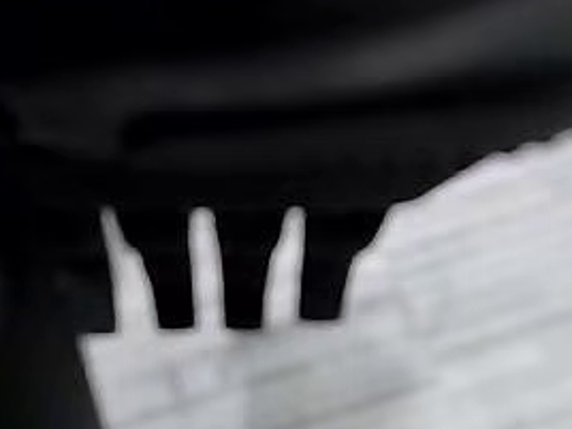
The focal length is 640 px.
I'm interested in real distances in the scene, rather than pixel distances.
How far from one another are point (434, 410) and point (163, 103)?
584 millimetres

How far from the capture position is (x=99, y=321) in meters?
0.111

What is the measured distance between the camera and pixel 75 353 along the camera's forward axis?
0.077m

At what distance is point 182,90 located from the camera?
5.0 cm

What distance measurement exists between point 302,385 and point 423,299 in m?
0.143

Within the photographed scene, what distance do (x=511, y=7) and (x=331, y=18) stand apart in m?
0.012

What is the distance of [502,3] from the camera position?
1.90 inches

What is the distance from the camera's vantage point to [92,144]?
53 millimetres

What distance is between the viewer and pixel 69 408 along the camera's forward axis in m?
0.063

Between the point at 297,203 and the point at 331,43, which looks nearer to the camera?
the point at 331,43

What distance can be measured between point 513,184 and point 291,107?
656 mm

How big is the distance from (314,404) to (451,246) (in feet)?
0.671

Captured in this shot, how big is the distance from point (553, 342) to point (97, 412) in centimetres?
59.4

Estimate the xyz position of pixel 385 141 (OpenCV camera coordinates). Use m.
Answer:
(0.008, -0.006, 0.057)

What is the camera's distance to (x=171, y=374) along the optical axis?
608mm

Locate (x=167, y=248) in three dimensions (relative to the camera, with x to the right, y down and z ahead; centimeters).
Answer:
(-2.6, 0.7, 13.9)

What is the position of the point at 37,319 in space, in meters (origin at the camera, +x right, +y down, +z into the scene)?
(-0.024, 0.010, 0.059)

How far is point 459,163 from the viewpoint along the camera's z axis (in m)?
0.073

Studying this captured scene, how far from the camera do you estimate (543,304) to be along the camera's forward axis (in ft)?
2.036
